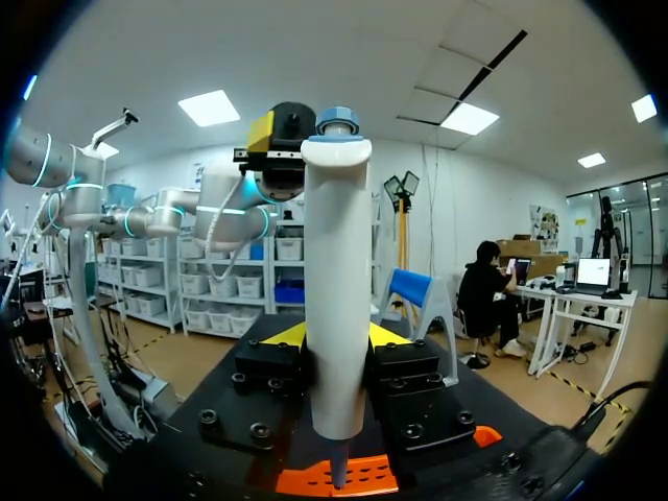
Seen from the camera, the surface at (289, 243) lies at a depth of 2.2 metres.
Straight-line distance, the surface at (286, 221) to the surface at (459, 335): 2.4 metres.
The distance from the camera to the surface at (271, 269) is 2.2 metres.
Measured from the camera, the closer of the surface at (505, 249) and the surface at (404, 201) is the surface at (404, 201).
The 3D distance between the surface at (215, 319) and the surface at (289, 243) comes to 1.2 metres.
The depth at the surface at (459, 335) is 2.2 metres.
Judging by eye, the surface at (286, 221) is 2.2 metres from the camera.
